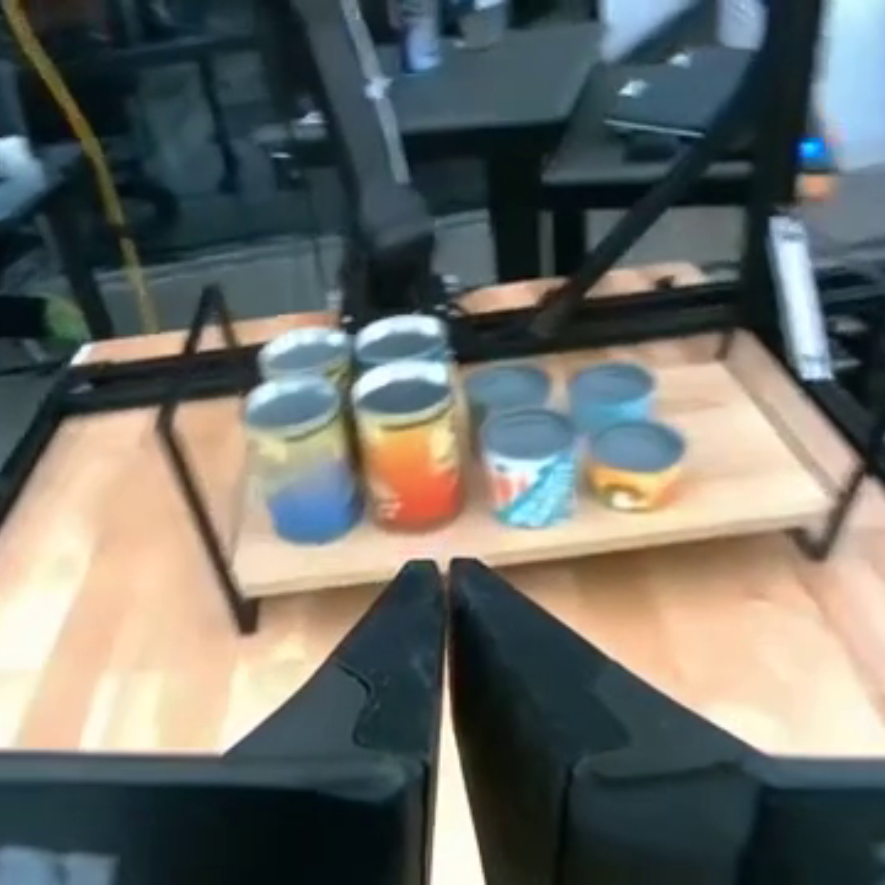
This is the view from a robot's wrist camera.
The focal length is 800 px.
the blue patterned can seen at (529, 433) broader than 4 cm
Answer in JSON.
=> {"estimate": true}
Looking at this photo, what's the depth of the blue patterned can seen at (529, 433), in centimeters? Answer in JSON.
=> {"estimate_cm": 53.9}
